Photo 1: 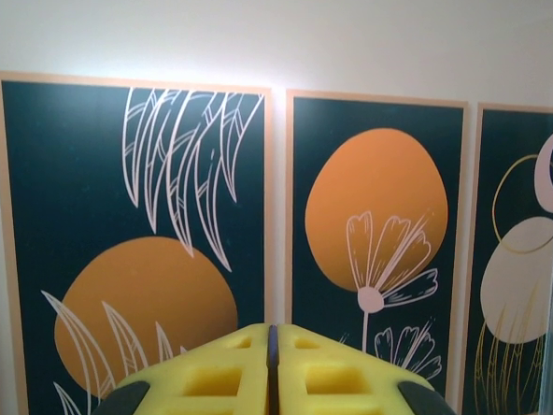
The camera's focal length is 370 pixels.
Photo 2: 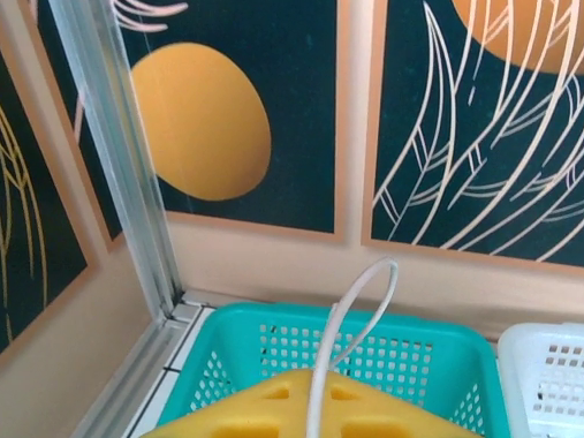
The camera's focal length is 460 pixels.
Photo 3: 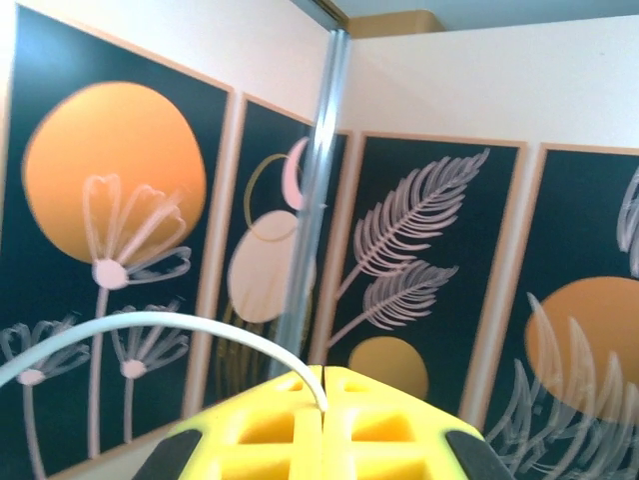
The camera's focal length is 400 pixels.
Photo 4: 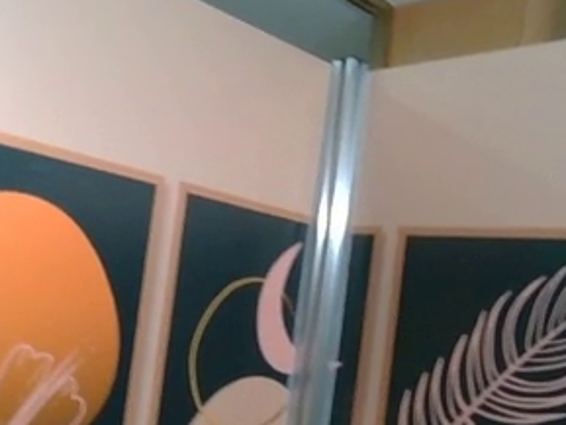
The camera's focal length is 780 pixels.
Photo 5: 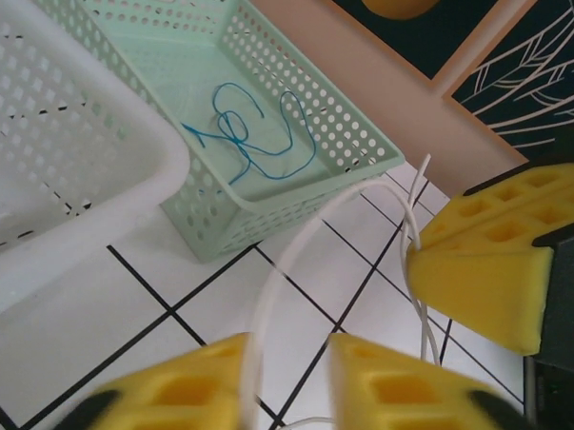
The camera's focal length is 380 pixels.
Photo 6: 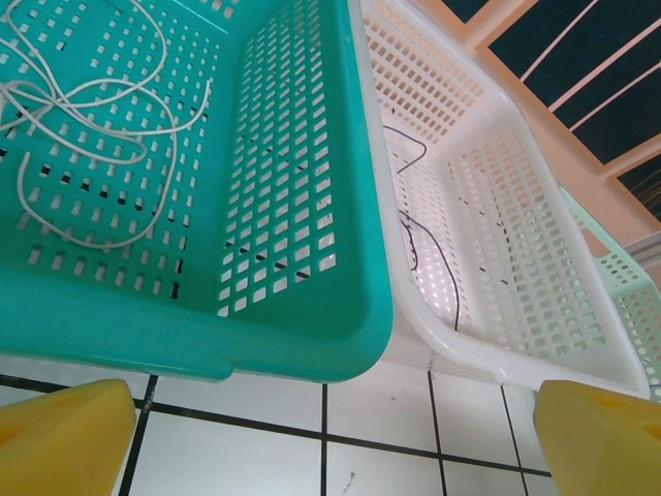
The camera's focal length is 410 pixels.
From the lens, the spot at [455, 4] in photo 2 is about 35.8 cm away.
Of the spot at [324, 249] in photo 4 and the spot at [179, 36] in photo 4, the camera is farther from the spot at [324, 249] in photo 4.
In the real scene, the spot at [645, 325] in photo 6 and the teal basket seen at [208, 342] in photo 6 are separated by 67.7 cm, point to point.
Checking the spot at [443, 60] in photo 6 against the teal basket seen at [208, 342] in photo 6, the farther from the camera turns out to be the spot at [443, 60] in photo 6.
